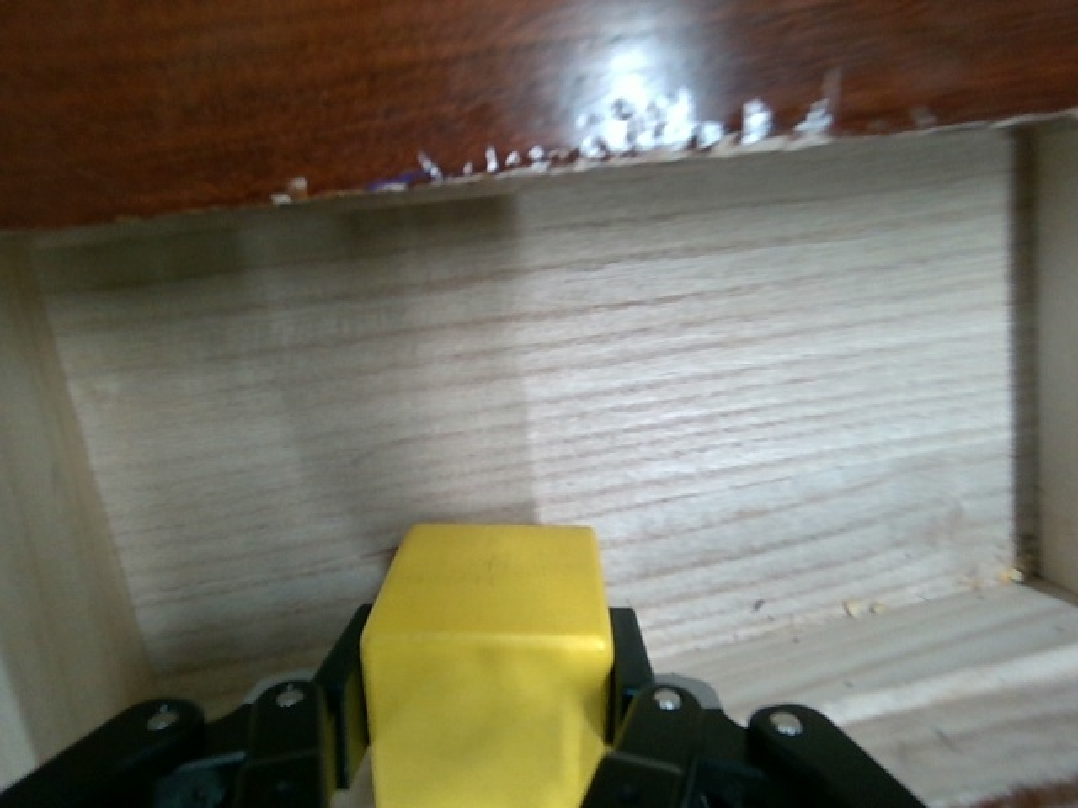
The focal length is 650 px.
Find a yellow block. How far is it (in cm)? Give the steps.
Pixel: (489, 643)
Endpoints: (362, 666), (610, 666)
Apparent size = 610 − 362 = 248 px
True size ≈ 4.9 cm
Distance from the camera = focal length × true size / apparent size = 650 × 4.9 / 248 = 12.8 cm
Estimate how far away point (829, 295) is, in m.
0.206
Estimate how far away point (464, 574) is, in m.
0.148
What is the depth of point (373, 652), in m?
0.128
